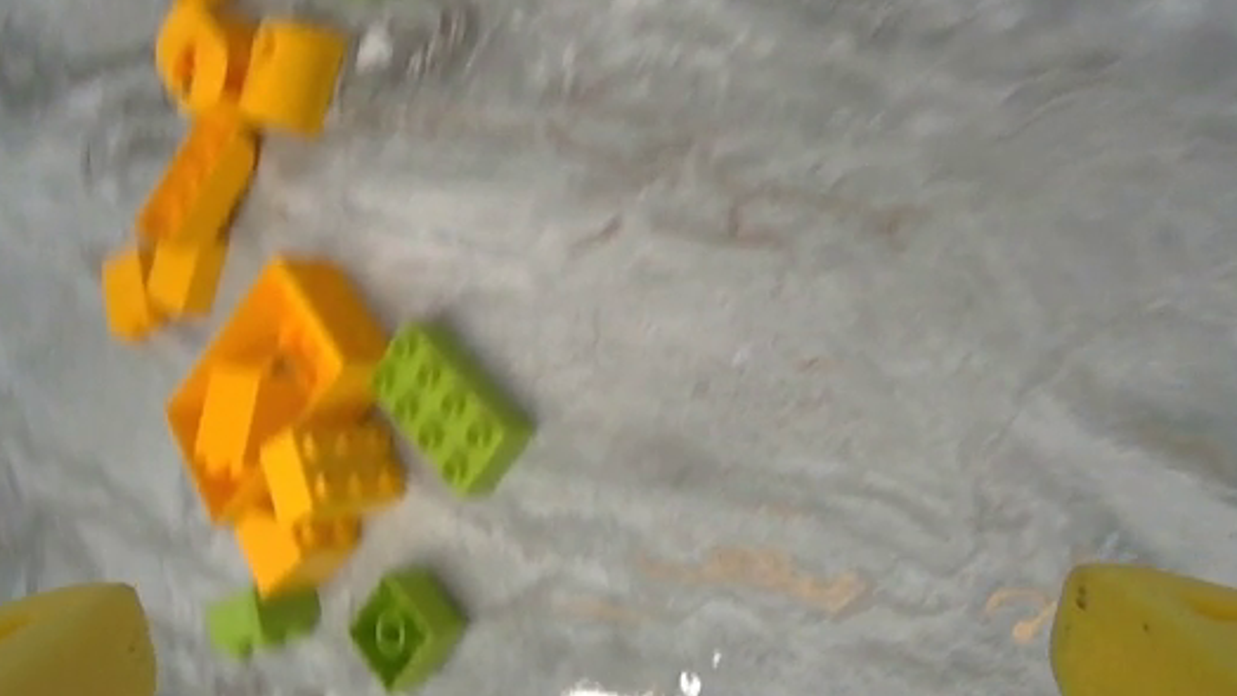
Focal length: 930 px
Q1. Tell me the width of the lime green brick at [249, 621] in the real world.
A1. 0.9 inches

Q2. What's the range from the camera to the lime green brick at [249, 621]?
A2. 14.2 inches

Q3. Need the lime green brick at [249, 621]'s length.
A3. 1.8 inches

